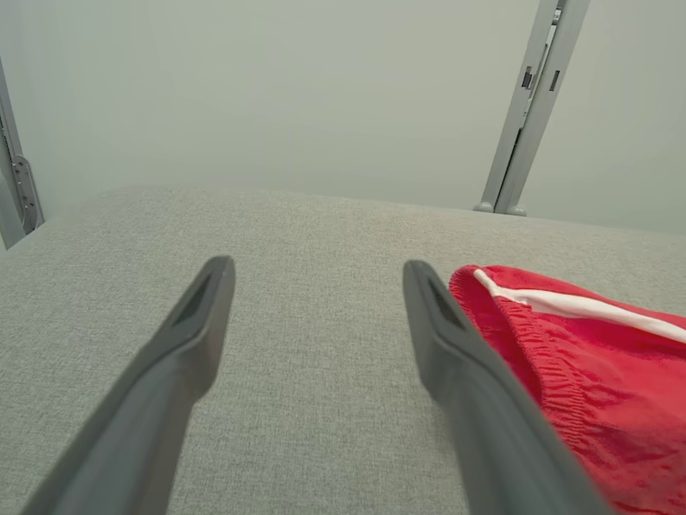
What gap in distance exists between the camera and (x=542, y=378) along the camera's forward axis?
22.2 cm

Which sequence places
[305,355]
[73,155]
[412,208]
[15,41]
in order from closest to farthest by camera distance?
1. [305,355]
2. [412,208]
3. [15,41]
4. [73,155]

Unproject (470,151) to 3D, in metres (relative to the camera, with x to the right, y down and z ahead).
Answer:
(0.246, -0.206, 0.841)

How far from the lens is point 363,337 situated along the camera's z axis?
293 mm

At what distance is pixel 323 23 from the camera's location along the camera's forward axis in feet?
2.375

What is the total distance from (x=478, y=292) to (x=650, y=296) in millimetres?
202

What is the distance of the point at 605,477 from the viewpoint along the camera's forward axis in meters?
0.200

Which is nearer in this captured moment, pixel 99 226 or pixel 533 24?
pixel 99 226

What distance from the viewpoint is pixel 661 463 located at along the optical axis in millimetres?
200

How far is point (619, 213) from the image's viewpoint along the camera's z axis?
89.9cm

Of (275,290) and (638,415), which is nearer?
(638,415)

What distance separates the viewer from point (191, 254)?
1.177ft

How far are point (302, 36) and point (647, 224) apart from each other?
789 millimetres

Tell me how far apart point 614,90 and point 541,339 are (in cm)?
73.7

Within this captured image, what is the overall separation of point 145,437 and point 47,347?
255 millimetres

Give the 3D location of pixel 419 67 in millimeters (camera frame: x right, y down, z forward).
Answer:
(137, -342, 761)

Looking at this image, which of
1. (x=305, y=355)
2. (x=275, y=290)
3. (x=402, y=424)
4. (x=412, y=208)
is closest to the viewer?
(x=402, y=424)

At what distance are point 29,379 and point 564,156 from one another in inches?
35.52

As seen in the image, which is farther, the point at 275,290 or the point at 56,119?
the point at 56,119

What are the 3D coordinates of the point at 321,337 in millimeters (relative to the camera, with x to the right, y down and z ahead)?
(-15, 54, 288)

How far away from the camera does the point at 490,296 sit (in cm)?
27.7

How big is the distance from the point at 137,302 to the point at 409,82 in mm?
652

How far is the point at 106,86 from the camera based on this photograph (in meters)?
0.771
